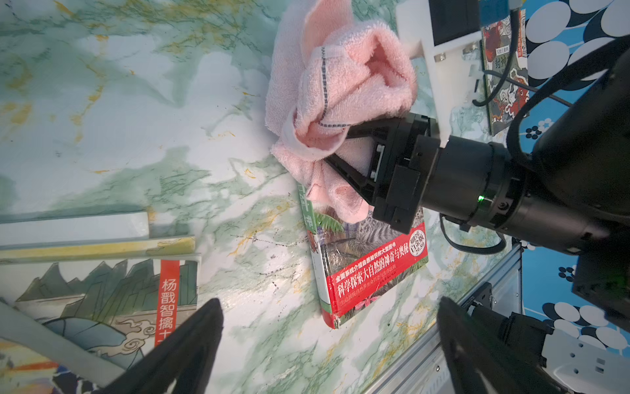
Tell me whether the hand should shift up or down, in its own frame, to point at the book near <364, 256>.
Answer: To aim directly at the book near <364, 256>, the end effector must shift, in its own frame, down.
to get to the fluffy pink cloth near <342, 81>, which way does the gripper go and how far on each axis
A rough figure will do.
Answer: 11 millimetres right, 80 millimetres up and 90 millimetres forward, relative to the hand.
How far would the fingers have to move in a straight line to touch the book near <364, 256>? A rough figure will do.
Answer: I estimate 186 millimetres.
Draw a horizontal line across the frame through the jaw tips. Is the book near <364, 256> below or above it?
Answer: The book near <364, 256> appears above the jaw tips in the frame.
